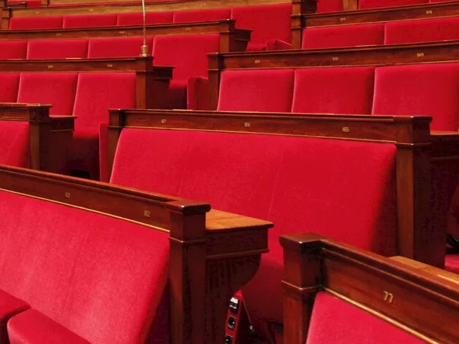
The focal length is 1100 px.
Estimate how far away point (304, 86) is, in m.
5.592
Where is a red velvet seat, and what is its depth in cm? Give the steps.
Pixel: (272, 190)
Edges: (116, 156), (395, 217)
Apparent span = √((395 − 116)² + (217 − 156)²) = 286 px
Actual span ≈ 112.5 cm
Distance from the camera = focal length × actual span / apparent span = 1100 × 112.5 / 286 = 432.7 cm
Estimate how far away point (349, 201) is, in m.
4.115
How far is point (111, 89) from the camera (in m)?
6.565
